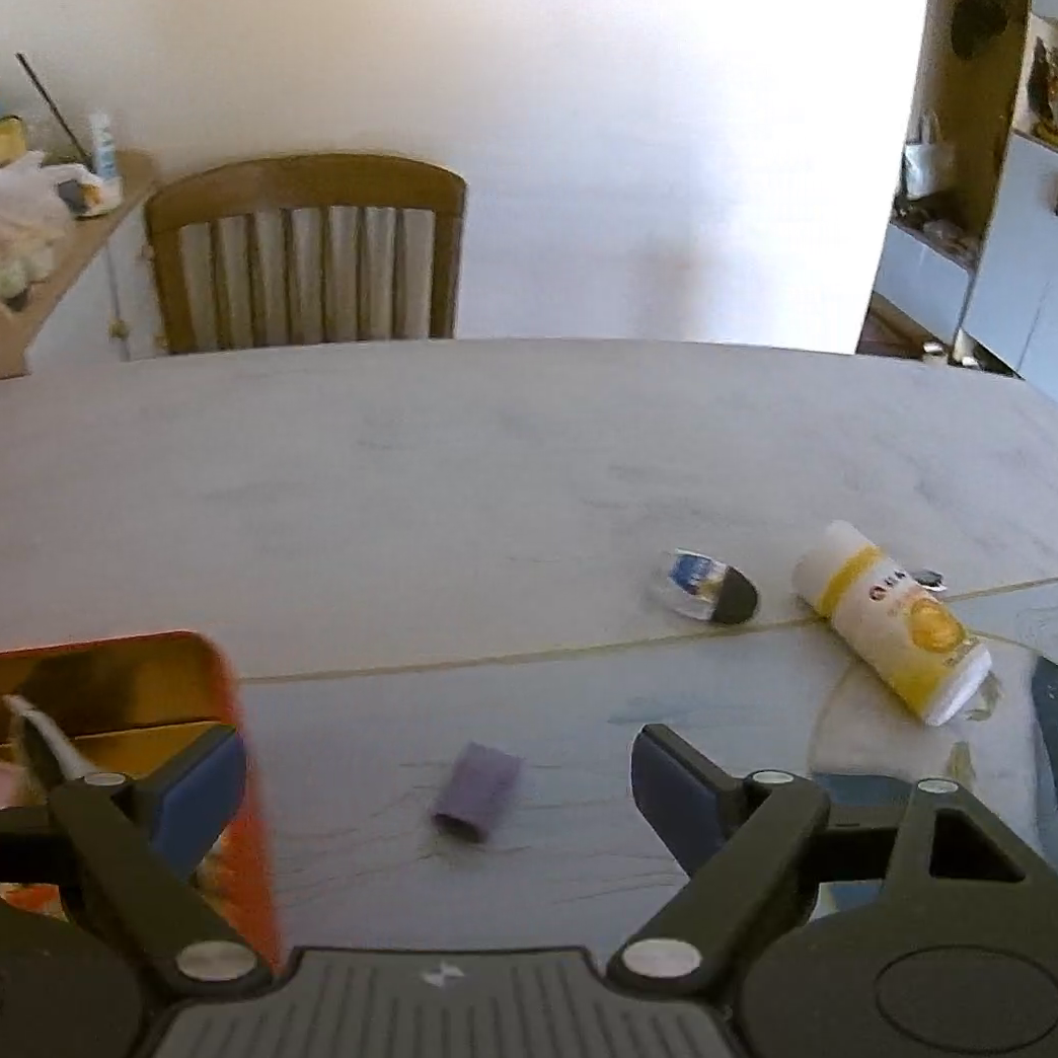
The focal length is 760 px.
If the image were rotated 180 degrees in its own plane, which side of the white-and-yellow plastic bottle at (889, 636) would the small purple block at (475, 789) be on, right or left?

right

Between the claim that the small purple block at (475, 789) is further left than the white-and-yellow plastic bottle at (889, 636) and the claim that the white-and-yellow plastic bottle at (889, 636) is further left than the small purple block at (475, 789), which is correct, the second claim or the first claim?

the first claim

